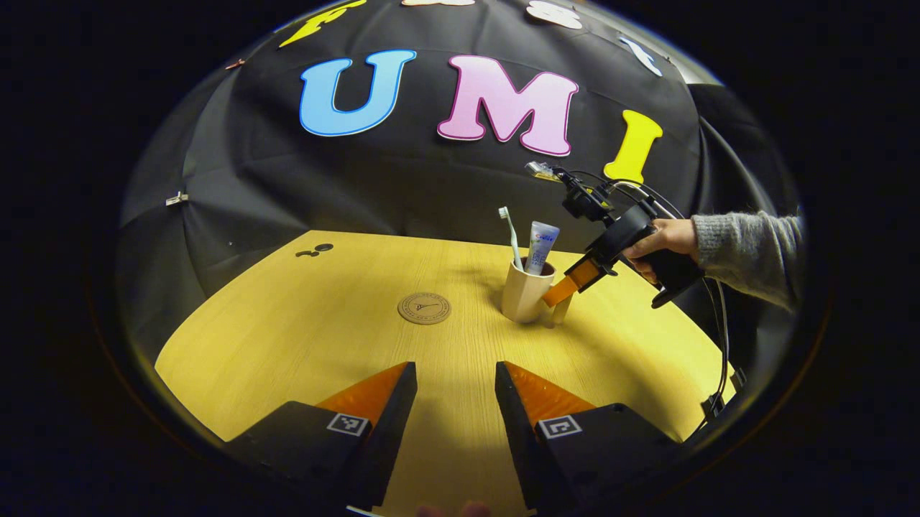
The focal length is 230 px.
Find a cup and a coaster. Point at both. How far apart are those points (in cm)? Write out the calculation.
Cup: pixel (527, 290), depth ≈ 34.5 cm
Coaster: pixel (424, 308), depth ≈ 38.6 cm
Difference across the image ≈ 17.1 cm
Depth difference = 38.6 - 34.5 = 4.1 cm
Straight-line distance = sqrt(difference across the image^2 + depth difference^2) = sqrt(17.1^2 + 4.1^2) = 17.6 cm
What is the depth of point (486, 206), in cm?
62.1
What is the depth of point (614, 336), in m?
0.350
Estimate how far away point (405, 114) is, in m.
0.437
